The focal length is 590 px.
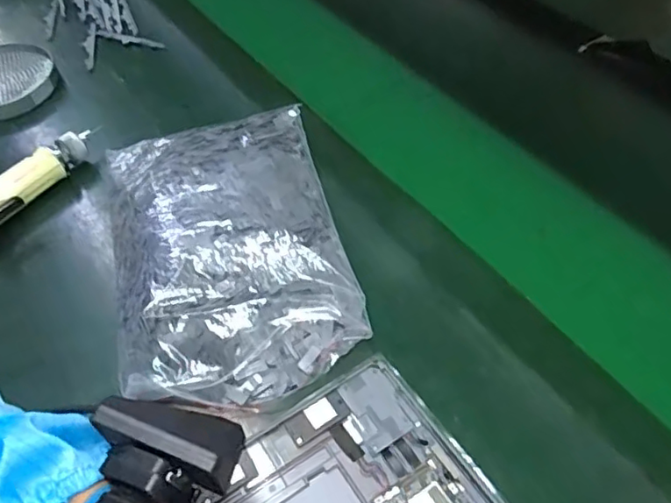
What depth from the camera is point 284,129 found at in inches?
21.61

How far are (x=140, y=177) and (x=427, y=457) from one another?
33.5 centimetres

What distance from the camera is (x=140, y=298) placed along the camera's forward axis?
1.418 ft

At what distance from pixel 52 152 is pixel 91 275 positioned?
12.6 centimetres

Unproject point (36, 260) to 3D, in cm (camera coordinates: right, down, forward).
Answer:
(-26.4, 0.8, 50.5)

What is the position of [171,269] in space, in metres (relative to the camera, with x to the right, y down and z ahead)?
(-0.124, 0.014, 0.438)

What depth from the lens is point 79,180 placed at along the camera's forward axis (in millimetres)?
562

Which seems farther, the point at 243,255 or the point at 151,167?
the point at 151,167

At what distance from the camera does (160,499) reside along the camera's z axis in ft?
0.851

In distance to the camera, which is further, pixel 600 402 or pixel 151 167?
pixel 151 167

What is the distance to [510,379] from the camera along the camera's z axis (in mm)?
421

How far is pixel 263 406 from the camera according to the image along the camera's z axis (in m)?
0.404

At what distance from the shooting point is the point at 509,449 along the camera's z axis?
15.55 inches

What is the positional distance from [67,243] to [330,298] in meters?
0.243

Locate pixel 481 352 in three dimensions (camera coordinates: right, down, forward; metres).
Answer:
(0.105, 0.073, 0.433)

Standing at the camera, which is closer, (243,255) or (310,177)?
(243,255)

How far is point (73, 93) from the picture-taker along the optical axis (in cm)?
64.0

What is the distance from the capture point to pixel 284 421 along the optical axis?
0.373 metres

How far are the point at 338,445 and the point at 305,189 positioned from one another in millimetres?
218

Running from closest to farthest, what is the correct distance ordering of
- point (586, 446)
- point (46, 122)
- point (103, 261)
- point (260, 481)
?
1. point (260, 481)
2. point (586, 446)
3. point (103, 261)
4. point (46, 122)

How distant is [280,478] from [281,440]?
23 mm

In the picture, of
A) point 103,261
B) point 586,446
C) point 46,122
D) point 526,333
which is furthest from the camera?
point 46,122

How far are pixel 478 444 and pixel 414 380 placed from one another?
0.189 feet
